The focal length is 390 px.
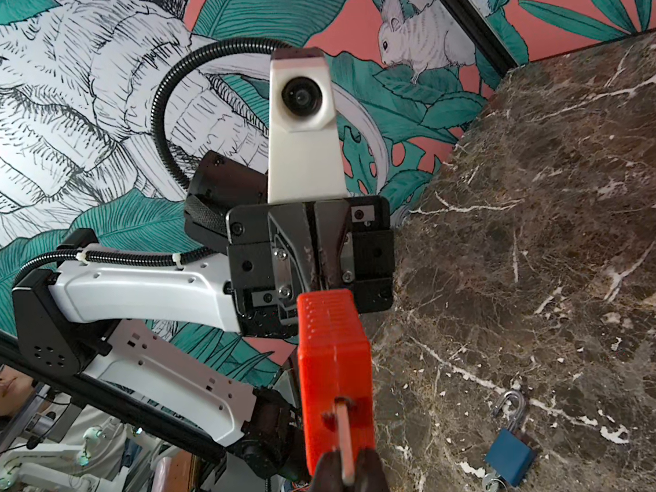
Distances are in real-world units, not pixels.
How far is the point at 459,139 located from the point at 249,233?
27.26 inches

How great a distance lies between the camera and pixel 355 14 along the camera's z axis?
30.08 inches

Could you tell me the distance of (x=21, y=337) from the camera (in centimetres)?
40.3

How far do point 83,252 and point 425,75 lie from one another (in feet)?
2.30

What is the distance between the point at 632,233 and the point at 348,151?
0.53 meters

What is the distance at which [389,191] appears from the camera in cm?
85.3

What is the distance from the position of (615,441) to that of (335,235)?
290 millimetres

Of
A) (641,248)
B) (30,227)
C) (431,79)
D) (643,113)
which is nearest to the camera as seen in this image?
(641,248)

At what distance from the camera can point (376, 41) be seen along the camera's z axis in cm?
78.2

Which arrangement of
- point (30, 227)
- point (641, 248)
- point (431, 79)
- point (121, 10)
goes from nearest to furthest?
point (641, 248) < point (121, 10) < point (30, 227) < point (431, 79)

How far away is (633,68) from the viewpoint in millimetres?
514

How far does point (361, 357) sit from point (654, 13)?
71.1 cm

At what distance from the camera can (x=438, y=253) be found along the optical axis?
64.0cm

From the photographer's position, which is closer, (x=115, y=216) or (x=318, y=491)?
(x=318, y=491)

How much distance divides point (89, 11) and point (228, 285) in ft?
1.89

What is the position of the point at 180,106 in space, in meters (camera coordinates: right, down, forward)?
(-0.267, -0.236, 0.722)

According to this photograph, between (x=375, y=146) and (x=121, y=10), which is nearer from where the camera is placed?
(x=121, y=10)

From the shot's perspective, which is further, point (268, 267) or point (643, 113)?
point (643, 113)

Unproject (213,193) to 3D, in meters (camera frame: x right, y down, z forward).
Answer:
(-0.087, -0.037, 0.302)

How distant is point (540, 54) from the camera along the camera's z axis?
2.476 feet

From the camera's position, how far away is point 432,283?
23.95 inches

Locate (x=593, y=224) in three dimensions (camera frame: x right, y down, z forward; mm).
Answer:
(301, -22, 428)

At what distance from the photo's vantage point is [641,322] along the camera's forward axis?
1.091 feet
